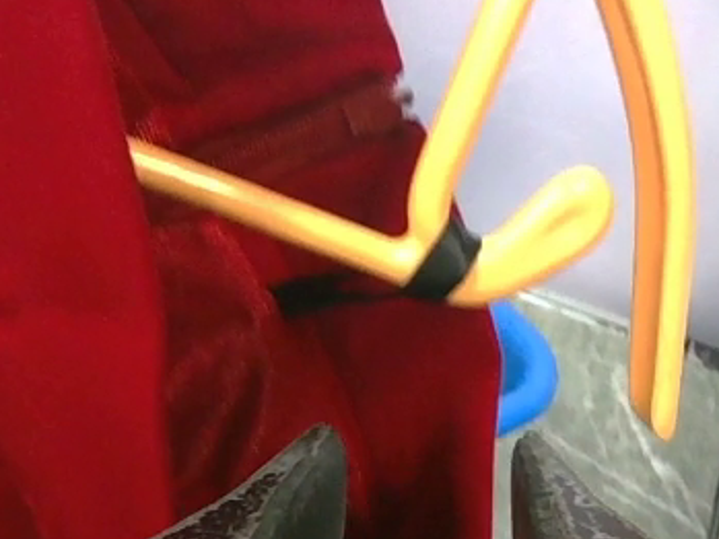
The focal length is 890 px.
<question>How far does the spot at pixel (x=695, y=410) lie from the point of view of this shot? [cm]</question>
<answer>Approximately 59.1 centimeters.</answer>
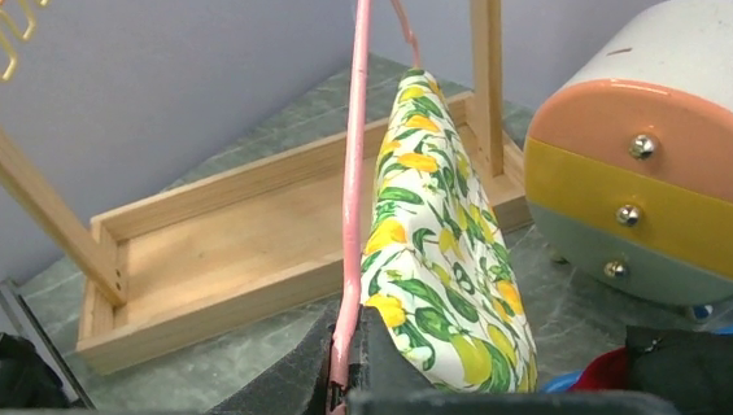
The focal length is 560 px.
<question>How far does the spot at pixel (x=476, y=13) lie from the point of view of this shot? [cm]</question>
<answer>Approximately 61.4 centimeters.</answer>
